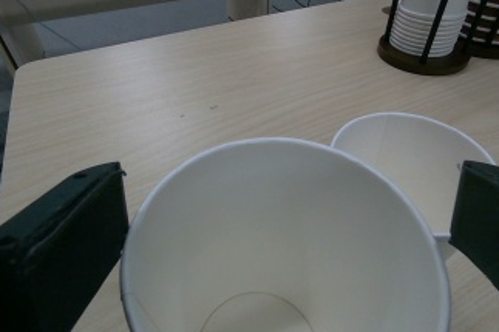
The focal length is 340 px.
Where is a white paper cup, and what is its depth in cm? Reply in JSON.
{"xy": [281, 243], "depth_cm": 13.9}
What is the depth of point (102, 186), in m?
0.075
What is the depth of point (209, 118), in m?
0.319
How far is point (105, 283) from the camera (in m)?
0.194
